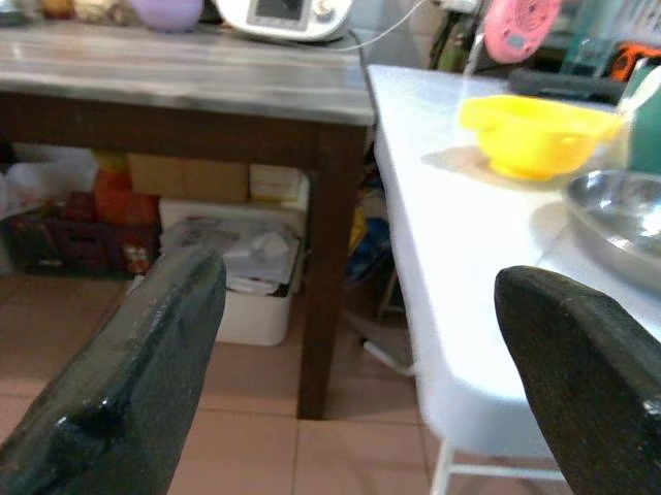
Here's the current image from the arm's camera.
1. the depth at pixel (155, 232)? In centimetres, please.
118.5
2. Hey, which is nearer the camera, pixel (512, 237) or pixel (341, 34)?
pixel (512, 237)
3. Kindly provide the distance between pixel (152, 341) and pixel (563, 232). In centimetres, please.
32.1
4. What's the depth of pixel (563, 232) in this frame? In centimetres, please.
31.4
5. Pixel (385, 410) is how far from the camera? In centimetres, please.
96.8
6. What's the depth of pixel (472, 393) in this frame? In centimetres, please.
18.8
